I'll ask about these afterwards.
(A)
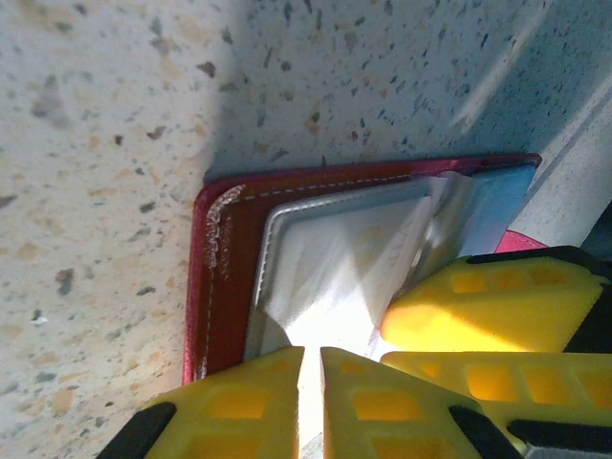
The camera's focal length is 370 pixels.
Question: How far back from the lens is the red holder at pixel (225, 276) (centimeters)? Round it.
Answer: 7 centimeters

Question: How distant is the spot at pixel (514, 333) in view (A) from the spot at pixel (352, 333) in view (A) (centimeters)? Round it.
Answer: 5 centimeters

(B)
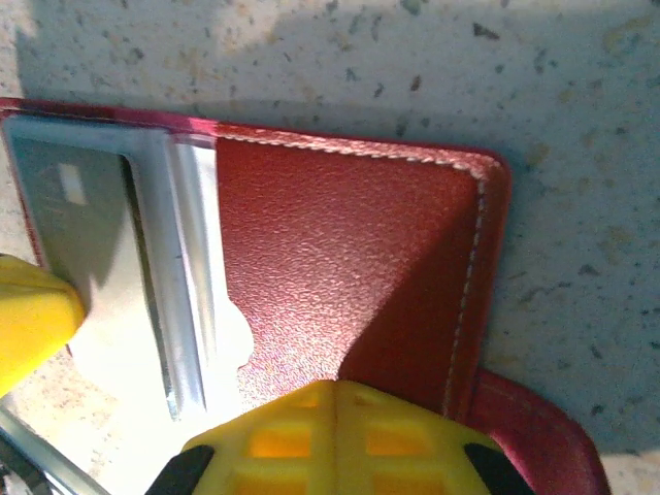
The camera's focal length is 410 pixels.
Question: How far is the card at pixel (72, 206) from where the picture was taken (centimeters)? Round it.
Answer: 11 centimeters

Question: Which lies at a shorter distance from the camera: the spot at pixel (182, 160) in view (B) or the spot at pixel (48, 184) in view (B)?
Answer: the spot at pixel (182, 160) in view (B)

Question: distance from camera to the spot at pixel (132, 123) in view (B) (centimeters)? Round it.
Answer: 10 centimeters

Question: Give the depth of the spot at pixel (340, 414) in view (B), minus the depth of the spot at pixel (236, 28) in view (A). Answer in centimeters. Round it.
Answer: 2 centimeters

